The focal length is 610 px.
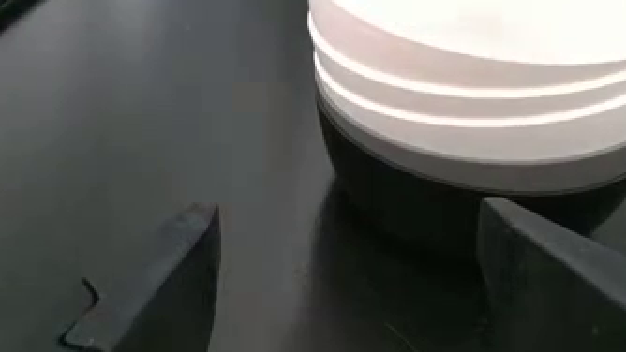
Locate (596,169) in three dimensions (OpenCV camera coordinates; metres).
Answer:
(0.105, -0.003, 0.227)

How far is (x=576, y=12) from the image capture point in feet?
0.819

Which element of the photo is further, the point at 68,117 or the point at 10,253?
the point at 68,117

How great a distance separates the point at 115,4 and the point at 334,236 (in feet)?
1.059

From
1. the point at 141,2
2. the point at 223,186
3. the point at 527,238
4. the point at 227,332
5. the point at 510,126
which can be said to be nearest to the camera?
the point at 527,238

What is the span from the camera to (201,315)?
9.2cm

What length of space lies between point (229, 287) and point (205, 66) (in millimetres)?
201

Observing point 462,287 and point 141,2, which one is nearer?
point 462,287

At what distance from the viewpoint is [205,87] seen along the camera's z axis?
0.401m

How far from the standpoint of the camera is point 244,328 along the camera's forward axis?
0.257 m

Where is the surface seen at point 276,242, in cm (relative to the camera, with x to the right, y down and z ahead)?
(-1.8, 3.1, 29.5)

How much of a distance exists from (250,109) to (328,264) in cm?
13.7

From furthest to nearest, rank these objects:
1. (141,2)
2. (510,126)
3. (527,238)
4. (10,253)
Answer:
(141,2) → (10,253) → (510,126) → (527,238)

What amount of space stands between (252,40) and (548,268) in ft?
1.297

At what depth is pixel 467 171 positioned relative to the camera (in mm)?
232

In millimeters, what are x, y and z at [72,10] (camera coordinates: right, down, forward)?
(-203, -140, 494)

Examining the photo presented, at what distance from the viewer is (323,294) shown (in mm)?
271

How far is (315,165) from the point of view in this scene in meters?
0.339

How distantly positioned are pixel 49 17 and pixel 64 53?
0.220 feet

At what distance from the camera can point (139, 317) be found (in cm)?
6.7

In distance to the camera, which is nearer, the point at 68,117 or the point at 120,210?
the point at 120,210

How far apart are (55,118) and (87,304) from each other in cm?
33.7

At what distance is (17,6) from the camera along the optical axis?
496 millimetres
